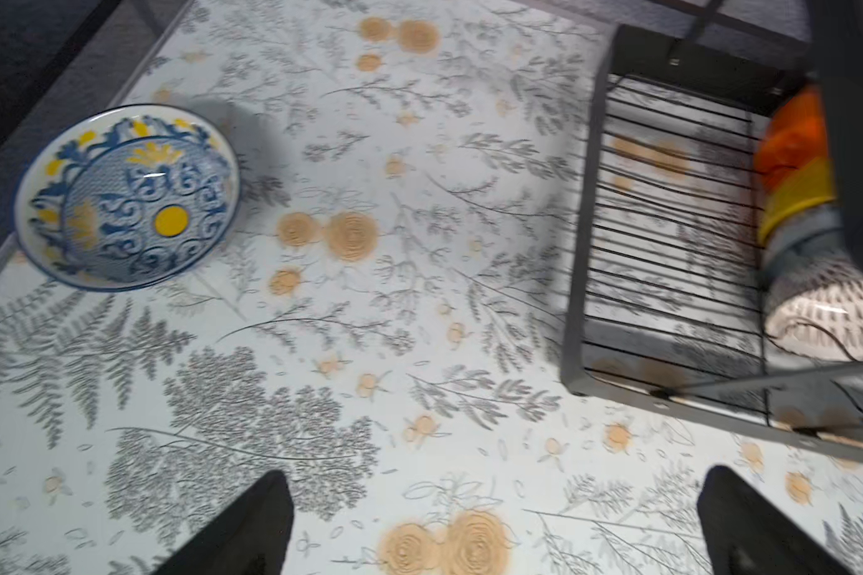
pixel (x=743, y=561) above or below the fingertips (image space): below
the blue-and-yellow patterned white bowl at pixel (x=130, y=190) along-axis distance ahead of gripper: 22 cm
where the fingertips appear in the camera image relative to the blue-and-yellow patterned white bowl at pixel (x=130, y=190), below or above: below
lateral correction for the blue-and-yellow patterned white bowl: left
